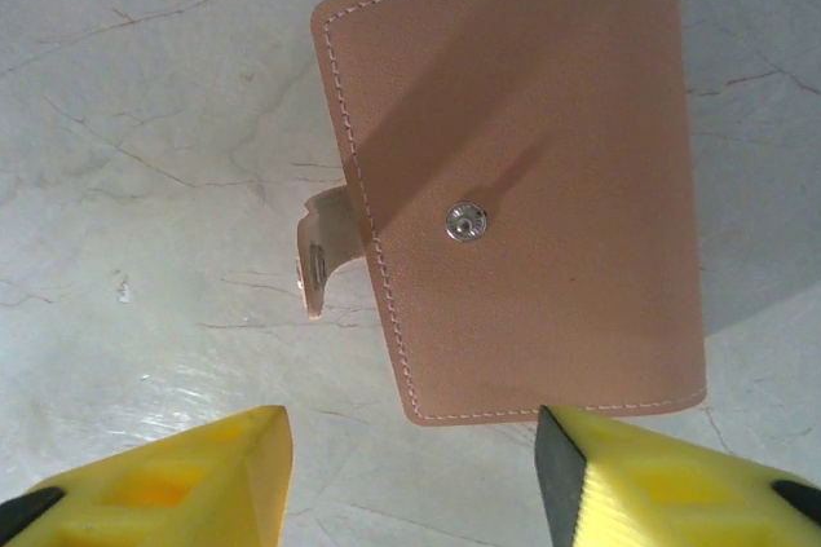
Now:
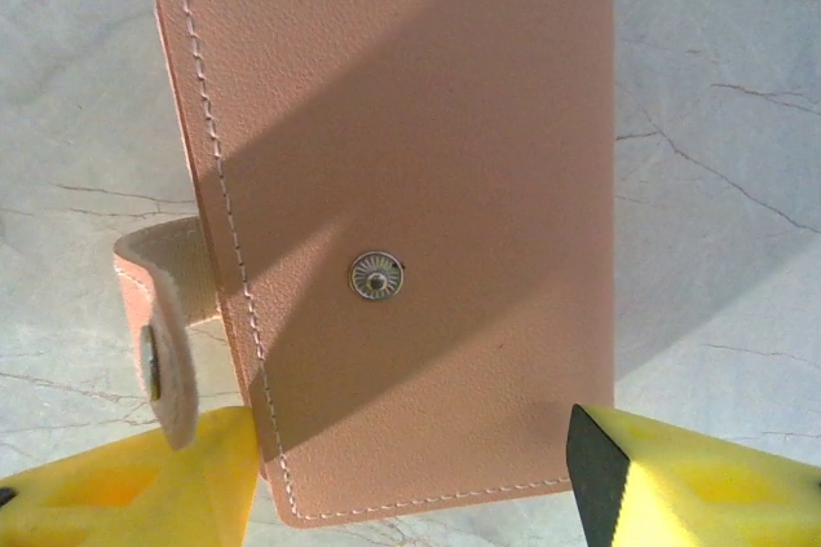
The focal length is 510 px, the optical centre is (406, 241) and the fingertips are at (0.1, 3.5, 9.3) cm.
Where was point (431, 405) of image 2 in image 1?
[516, 328]
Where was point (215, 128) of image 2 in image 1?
[348, 120]
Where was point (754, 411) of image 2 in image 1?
out of view
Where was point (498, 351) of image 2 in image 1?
[571, 283]
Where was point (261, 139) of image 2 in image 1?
[379, 124]
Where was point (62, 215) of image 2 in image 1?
[294, 183]
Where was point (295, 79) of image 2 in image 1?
[399, 80]
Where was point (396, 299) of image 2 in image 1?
[481, 240]
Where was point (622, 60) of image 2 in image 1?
[727, 5]
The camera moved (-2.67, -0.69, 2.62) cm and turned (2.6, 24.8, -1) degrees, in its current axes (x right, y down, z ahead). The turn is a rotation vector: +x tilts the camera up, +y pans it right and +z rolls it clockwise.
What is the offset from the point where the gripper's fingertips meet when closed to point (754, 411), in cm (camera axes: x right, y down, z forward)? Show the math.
Match in image 1: out of view, so can't triangulate
Depth by eye ≈ 13.3 cm
Right of the camera = (x - centre x) * depth / focal length = (754 - 406) * 13.3 / 510 = 9.1 cm
Down from the camera = (y - centre y) * depth / focal length = (411 - 241) * 13.3 / 510 = 4.4 cm
From the fingertips = (right, down, depth) - fingertips = (9.1, 4.4, 13.3) - (0.1, 3.5, 9.3) = (9.0, 0.9, 4.0) cm
Is that point where the fingertips would close? no
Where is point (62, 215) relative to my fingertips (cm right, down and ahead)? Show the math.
Match in image 1: (294, 183)
Lens distortion: too large to triangulate
Depth by eye ≈ 9.7 cm
Right of the camera = (x - centre x) * depth / focal length = (62 - 406) * 9.7 / 510 = -6.5 cm
Down from the camera = (y - centre y) * depth / focal length = (215 - 241) * 9.7 / 510 = -0.5 cm
From the fingertips = (right, down, depth) - fingertips = (-6.5, -0.5, 9.7) - (0.1, 3.5, 9.3) = (-6.6, -4.0, 0.4) cm
Is that point where the fingertips would close? no
